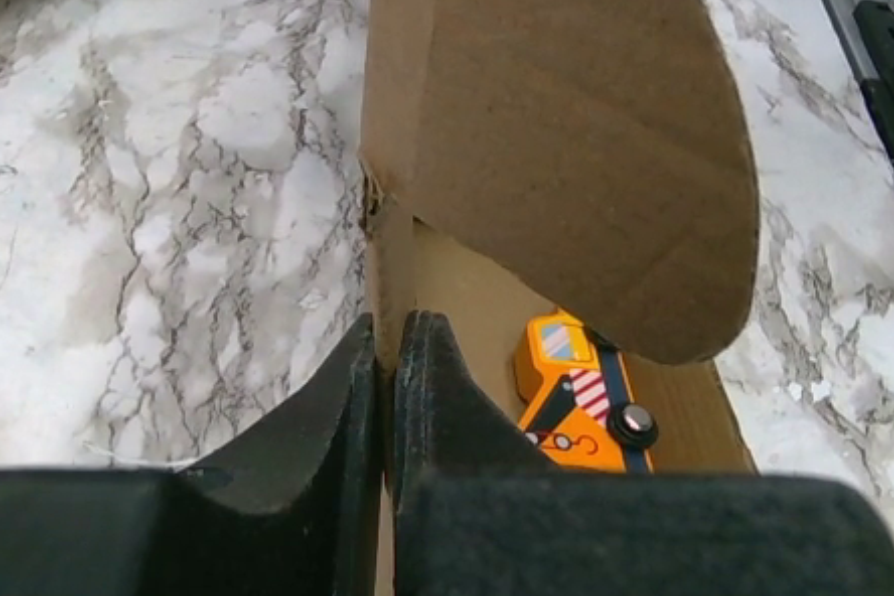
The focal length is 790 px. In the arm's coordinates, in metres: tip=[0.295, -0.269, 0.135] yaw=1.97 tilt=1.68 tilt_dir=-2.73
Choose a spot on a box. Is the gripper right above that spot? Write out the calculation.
Box: at (556, 147)
Where the gripper would land: (398, 332)
Offset right in the image ≈ 0.017 m
Offset up in the image ≈ -0.011 m (measured in the arm's xy plane; from this camera angle, the point appears above the landing spot)
Image right, in the arm's axes = (cos(yaw), sin(yaw)) = (cos(1.97), sin(1.97)) = (-0.389, 0.921)
Image up, in the arm's axes = (-sin(yaw), cos(yaw)) = (-0.921, -0.389)
Move = offset right × image right + offset up × image up = 0.017 × (-0.389, 0.921) + (-0.011) × (-0.921, -0.389) = (0.004, 0.020) m
Target = tip + move = (0.295, -0.269) + (0.004, 0.020) = (0.299, -0.249) m
Length of the move = √(0.004² + 0.020²) = 0.02040 m
Lined up (within 0.02 m)? 0.02040 ≥ 0.02, so no
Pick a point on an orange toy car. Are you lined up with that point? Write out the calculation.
Orange toy car: at (586, 423)
Where the gripper would land: (398, 332)
Offset right in the image ≈ 0.064 m
Offset up in the image ≈ 0.040 m (measured in the arm's xy plane; from this camera angle, the point appears below the landing spot)
Image right, in the arm's axes = (cos(yaw), sin(yaw)) = (cos(1.97), sin(1.97)) = (-0.389, 0.921)
Image up, in the arm's axes = (-sin(yaw), cos(yaw)) = (-0.921, -0.389)
Move = offset right × image right + offset up × image up = 0.064 × (-0.389, 0.921) + 0.040 × (-0.921, -0.389) = (-0.062, 0.043) m
Target = tip + move = (0.295, -0.269) + (-0.062, 0.043) = (0.233, -0.226) m
Length of the move = √((-0.062)² + 0.043²) = 0.075 m
Lined up (within 0.02 m)? 0.075 ≥ 0.02, so no
